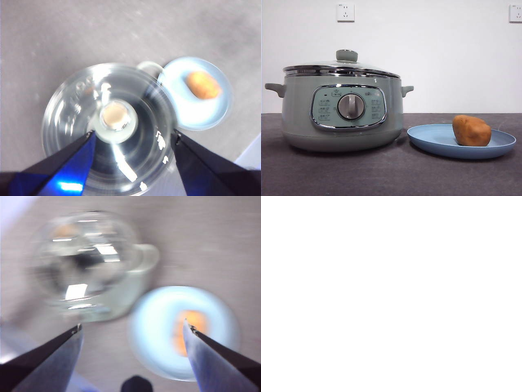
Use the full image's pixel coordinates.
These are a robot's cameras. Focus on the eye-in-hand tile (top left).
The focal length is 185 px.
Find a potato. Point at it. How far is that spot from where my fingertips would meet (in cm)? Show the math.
Where the fingertips would meet: at (133, 135), depth ≈ 13.3 cm
Potato: at (202, 85), depth ≈ 46.9 cm
Forward = object depth - fingertip depth = 46.9 - 13.3 = 33.6 cm
Right of the fingertips ≈ 17.5 cm
Down from the fingertips ≈ -6.0 cm
Distance = √(forward² + right² + down²) = √(33.6² + 17.5² + (-6.0)²) = 38.4 cm
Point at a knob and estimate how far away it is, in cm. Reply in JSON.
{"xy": [114, 116], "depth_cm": 28.1}
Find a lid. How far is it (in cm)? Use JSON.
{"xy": [110, 126], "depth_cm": 28.0}
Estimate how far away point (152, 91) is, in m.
0.38
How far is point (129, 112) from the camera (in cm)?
29.7
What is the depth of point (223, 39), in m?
0.59
